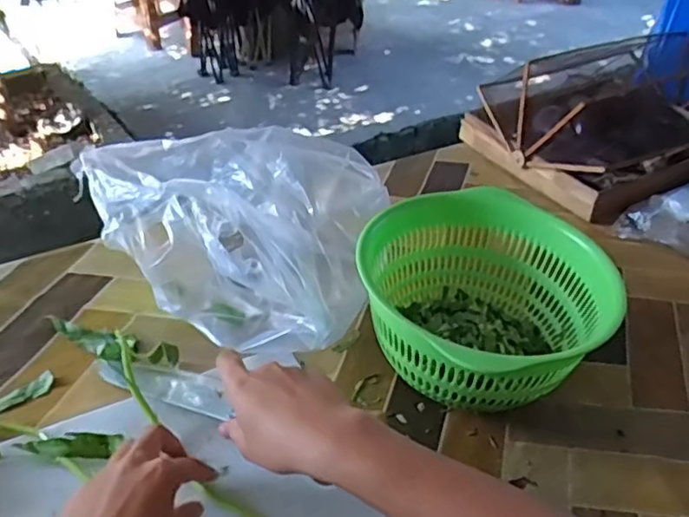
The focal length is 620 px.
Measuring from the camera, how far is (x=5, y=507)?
451 millimetres

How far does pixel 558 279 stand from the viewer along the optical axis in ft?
1.979

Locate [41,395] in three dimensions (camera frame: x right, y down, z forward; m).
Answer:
(-0.264, 0.119, 0.544)

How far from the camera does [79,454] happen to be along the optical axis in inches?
18.94

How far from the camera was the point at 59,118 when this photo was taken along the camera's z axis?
7.912ft

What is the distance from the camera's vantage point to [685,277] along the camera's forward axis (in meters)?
0.744

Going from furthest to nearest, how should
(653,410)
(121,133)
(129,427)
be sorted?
(121,133)
(653,410)
(129,427)

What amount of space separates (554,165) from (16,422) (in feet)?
2.252

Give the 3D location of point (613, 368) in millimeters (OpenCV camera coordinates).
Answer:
(265, 108, 615)

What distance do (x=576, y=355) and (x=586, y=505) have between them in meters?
0.125

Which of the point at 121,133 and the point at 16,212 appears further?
the point at 121,133

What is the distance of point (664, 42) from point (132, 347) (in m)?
0.965

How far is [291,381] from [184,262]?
264 mm

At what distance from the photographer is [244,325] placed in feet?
2.019

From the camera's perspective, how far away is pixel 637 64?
107.8 cm

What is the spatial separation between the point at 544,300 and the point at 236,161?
1.090 feet

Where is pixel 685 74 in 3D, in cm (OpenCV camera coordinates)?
(54.7, -29.6, 100.0)

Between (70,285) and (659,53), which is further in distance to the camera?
(659,53)

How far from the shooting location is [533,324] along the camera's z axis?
2.021 ft

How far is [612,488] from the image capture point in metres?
0.508

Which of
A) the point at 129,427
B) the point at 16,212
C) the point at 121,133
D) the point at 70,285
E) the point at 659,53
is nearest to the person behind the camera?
the point at 129,427

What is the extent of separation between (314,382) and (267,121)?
2482 millimetres

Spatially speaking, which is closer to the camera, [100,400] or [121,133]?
[100,400]
